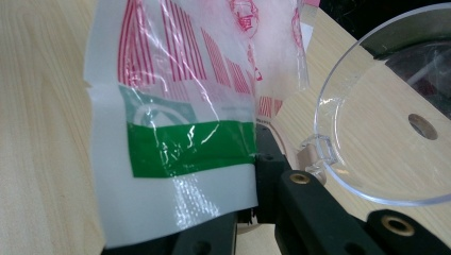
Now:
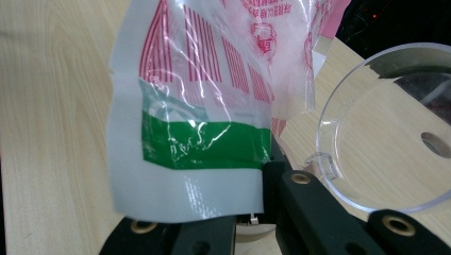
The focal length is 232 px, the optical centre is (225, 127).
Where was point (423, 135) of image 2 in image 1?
[411, 117]
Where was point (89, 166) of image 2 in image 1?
[59, 150]
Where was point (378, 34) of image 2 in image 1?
[366, 15]
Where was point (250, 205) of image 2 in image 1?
[245, 201]
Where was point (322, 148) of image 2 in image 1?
[321, 129]
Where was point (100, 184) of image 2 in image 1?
[72, 170]
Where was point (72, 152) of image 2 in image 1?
[38, 134]
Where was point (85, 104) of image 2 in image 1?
[53, 80]
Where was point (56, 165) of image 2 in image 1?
[19, 149]
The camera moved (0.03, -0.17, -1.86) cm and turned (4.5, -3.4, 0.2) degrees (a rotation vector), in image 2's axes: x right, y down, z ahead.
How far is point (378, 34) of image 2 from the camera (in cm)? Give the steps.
Same point in image 1: (366, 15)
Lens distortion: small
Without the rotation = (366, 15) rotated by (-4.5, 3.4, -0.2) degrees = (380, 32)
Disparity in x = 380 - 378 = 2 px, too small to triangulate
Estimated depth: about 160.8 cm
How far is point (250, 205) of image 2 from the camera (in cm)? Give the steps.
Same point in image 1: (245, 201)
Lens distortion: small
Without the rotation = (245, 201) rotated by (-4.5, 3.4, -0.2) degrees = (260, 222)
Disparity in y = 222 - 205 = 17 px
Pixels from centre = 222 - 127 = 95 px
Depth = (focal length * move down - pixels from centre * move ahead) / disparity = (232 * (-0.17) - 95 * (-1.86)) / 17 = (-39.44 - (-176.7)) / 17 = 137.26 / 17 = 8.1 cm
